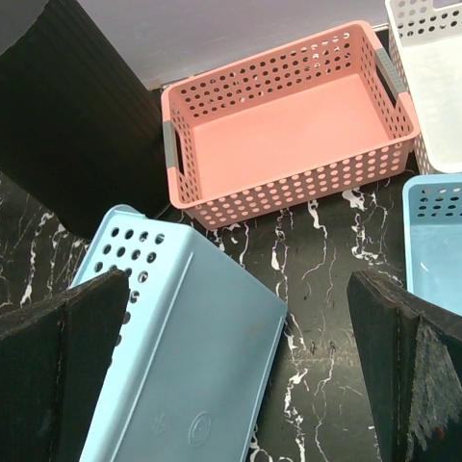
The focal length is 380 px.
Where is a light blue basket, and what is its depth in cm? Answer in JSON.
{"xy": [181, 397], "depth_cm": 27.0}
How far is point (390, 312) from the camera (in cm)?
10.4
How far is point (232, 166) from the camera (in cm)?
54.6
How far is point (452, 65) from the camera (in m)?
0.520
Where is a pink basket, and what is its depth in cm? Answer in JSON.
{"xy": [294, 124], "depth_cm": 55.0}
